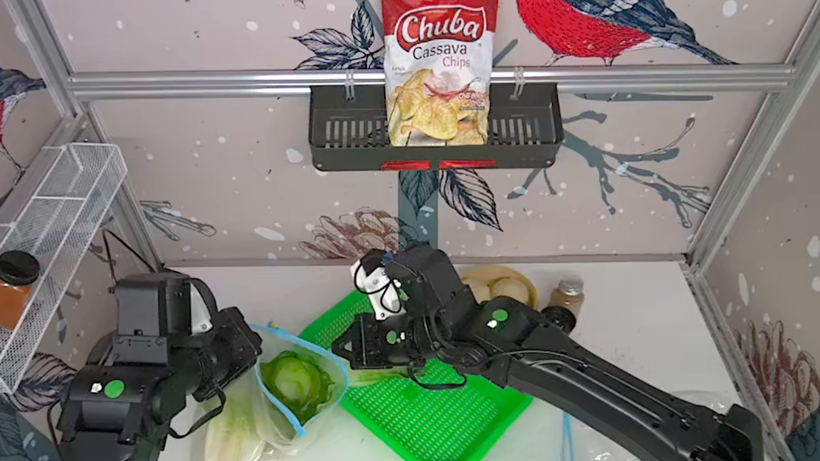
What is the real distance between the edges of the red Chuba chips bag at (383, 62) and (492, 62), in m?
0.17
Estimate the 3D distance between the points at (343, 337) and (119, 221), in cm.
67.6
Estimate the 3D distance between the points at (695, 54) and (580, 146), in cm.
23.6
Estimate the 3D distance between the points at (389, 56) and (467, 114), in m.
0.15
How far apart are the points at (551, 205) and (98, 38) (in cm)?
88.1
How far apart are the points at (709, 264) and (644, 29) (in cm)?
56.0
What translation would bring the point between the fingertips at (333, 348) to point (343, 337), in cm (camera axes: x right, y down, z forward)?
1.6, -1.6, -2.3
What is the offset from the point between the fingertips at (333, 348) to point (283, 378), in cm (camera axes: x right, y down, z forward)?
-7.8, 4.7, 6.1
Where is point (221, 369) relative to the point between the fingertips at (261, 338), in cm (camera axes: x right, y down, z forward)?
-1.4, 2.7, -12.1
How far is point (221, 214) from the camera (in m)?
1.20
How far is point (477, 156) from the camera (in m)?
0.91
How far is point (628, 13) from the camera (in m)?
0.90
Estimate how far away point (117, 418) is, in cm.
45.4
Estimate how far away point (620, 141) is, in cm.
110.6
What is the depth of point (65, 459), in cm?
44.0
